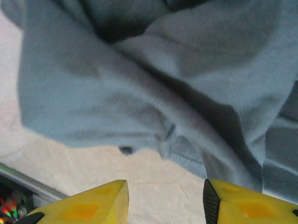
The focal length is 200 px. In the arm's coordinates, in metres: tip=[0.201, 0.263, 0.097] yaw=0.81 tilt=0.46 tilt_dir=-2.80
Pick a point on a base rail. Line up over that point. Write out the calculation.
Base rail: at (32, 182)
Going straight down, the gripper lands at: (194, 150)
Error right in the picture ~ -0.258 m
Error up in the picture ~ -0.117 m
Picture right, in the arm's axes = (cos(yaw), sin(yaw)) = (cos(0.81), sin(0.81)) = (0.689, 0.724)
Picture up, in the arm's axes = (-sin(yaw), cos(yaw)) = (-0.724, 0.689)
Move = error right * picture right + error up * picture up = -0.258 * (0.689, 0.724) + (-0.117) * (-0.724, 0.689) = (-0.093, -0.267) m
Target = tip + move = (0.201, 0.263) + (-0.093, -0.267) = (0.108, -0.004) m
Distance to move = sqrt((-0.093)**2 + (-0.267)**2) = 0.283 m
Lined up already (within 0.02 m)? 0.283 >= 0.02, so no
